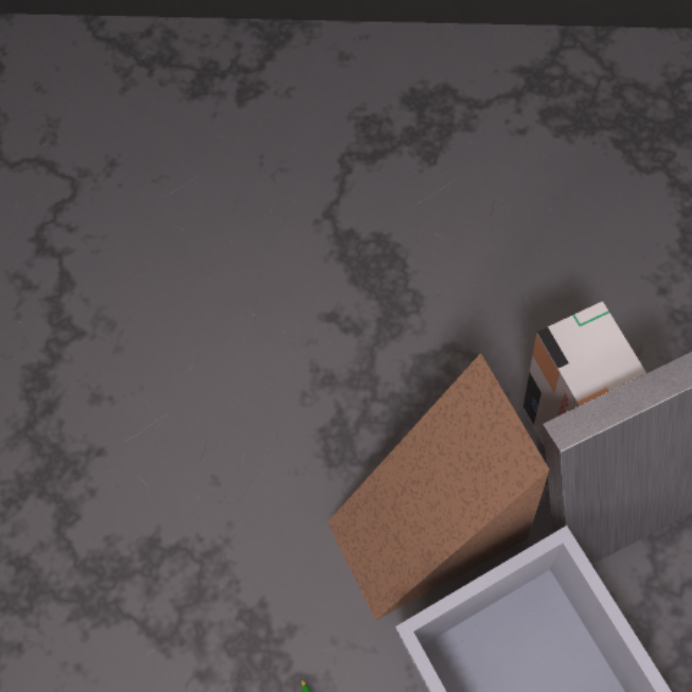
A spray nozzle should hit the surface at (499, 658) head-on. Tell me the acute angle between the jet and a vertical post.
0 degrees
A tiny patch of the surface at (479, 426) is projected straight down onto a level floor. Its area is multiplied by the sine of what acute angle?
33 degrees
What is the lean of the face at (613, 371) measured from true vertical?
90 degrees
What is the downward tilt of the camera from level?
67 degrees
